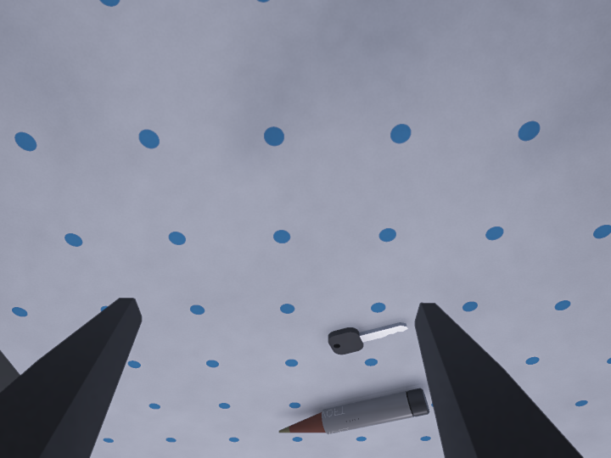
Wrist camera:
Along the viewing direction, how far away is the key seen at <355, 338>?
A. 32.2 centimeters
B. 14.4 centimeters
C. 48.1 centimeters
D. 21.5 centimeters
D

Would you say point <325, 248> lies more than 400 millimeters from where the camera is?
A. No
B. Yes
A

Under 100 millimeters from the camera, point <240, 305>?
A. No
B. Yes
A

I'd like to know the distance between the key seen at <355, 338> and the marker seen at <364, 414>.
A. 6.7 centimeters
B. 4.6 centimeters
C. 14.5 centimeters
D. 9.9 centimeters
A

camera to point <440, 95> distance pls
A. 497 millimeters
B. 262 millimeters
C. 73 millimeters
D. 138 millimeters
D

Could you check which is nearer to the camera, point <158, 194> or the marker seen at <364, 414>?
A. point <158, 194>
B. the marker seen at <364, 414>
A

